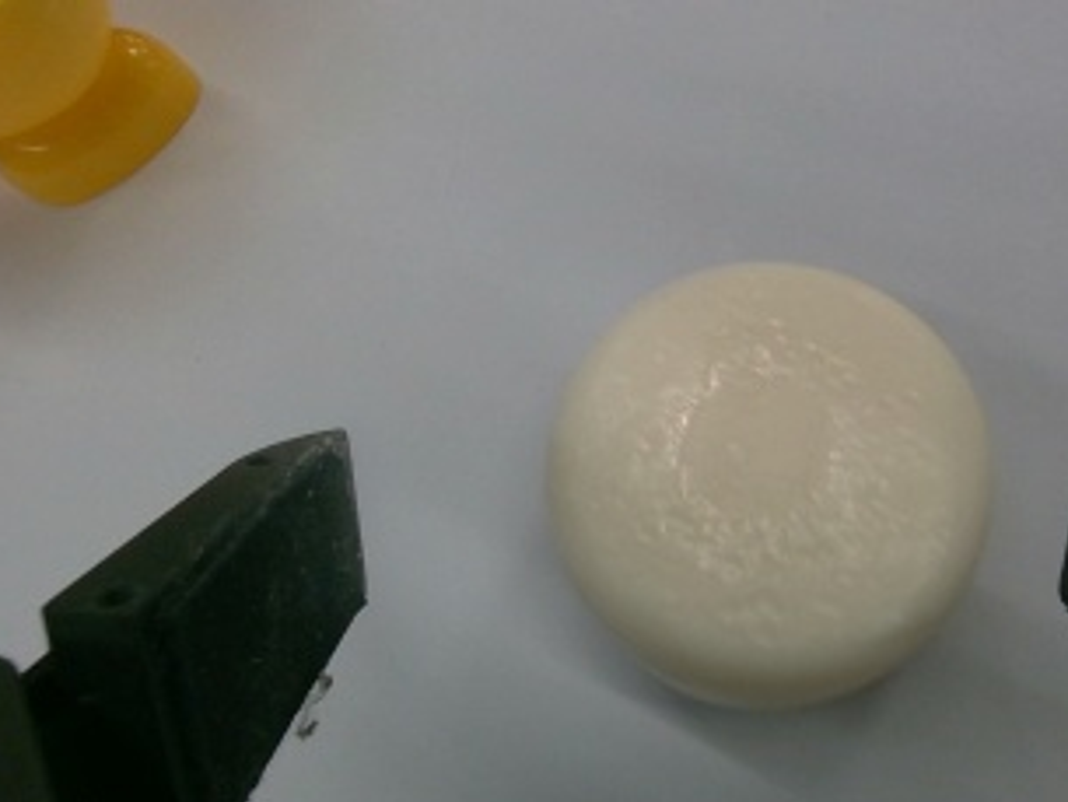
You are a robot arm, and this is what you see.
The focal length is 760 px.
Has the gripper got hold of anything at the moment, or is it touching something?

No, the gripper's jaws are open and it isn't visibly holding or touching any object.

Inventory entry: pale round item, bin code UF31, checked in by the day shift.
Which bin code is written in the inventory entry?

The bin code in the entry is UF31.

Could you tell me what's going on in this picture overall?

A smooth, round, cream-white object with a slightly bumpy top sits on a plain pale surface. A dark gripper finger reaches in from the lower left, with a sliver of something dark at the right edge. Part of a shiny yellow-orange object shows in the top left corner.

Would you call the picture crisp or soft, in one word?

Soft

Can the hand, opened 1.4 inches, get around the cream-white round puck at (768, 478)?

no

